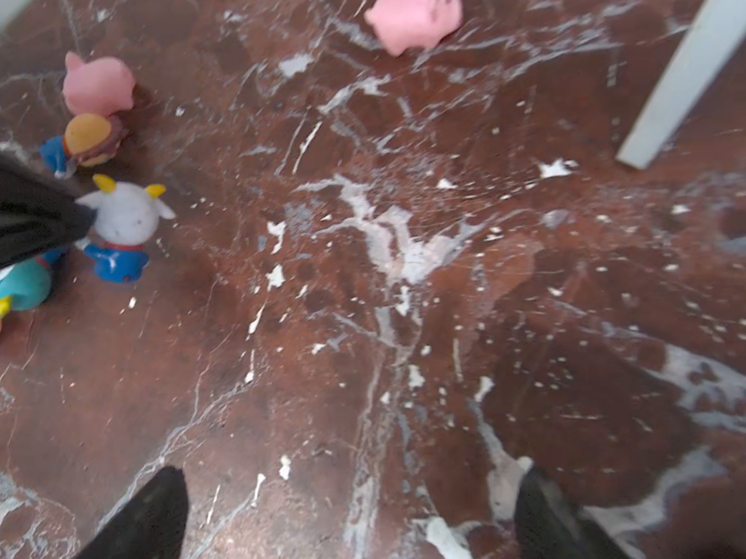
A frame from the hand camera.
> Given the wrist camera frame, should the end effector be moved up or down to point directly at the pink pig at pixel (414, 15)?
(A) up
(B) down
A
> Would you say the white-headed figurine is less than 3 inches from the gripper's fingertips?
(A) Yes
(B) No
B
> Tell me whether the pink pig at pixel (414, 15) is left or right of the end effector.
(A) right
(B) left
A
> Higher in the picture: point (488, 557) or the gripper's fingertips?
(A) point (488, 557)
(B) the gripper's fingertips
B
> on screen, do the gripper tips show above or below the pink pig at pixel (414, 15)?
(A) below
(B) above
A
